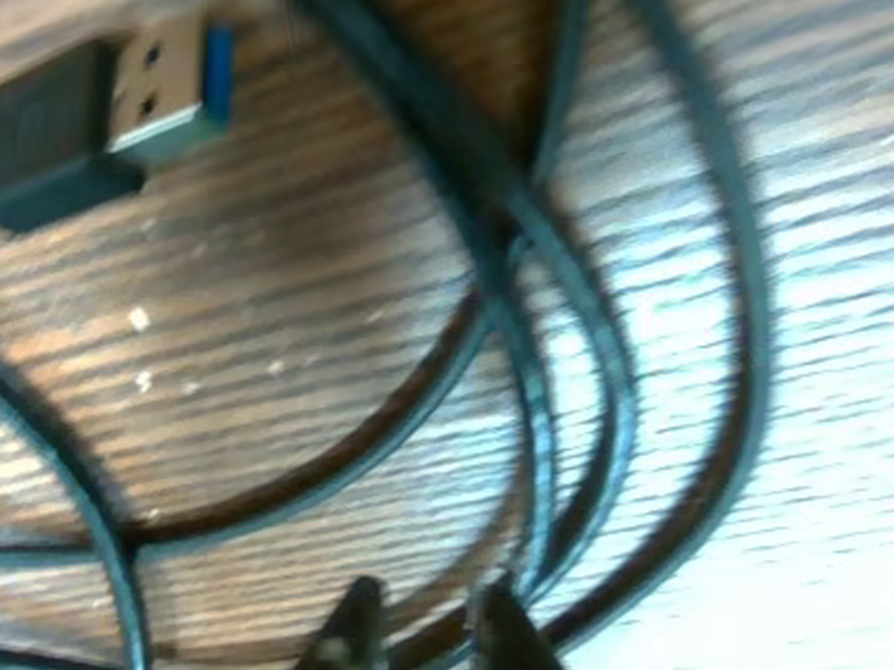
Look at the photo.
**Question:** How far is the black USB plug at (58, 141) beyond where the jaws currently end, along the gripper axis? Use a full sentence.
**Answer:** The forward offset of the black USB plug at (58, 141) from the gripper's fingertips along the gripper's axis is 0.9 cm.

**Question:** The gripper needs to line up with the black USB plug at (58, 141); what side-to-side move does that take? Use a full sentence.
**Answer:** Relative to the jaws, the side-to-side position of the black USB plug at (58, 141) is 3.8 cm left.

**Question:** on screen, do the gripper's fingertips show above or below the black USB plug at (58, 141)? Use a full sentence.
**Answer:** In the 2D image, the gripper's fingertips are below the black USB plug at (58, 141).

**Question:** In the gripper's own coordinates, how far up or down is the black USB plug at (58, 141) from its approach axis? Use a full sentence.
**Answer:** The gripper's vertical error to the black USB plug at (58, 141), expressed in its own frame, is 5.6 cm up.

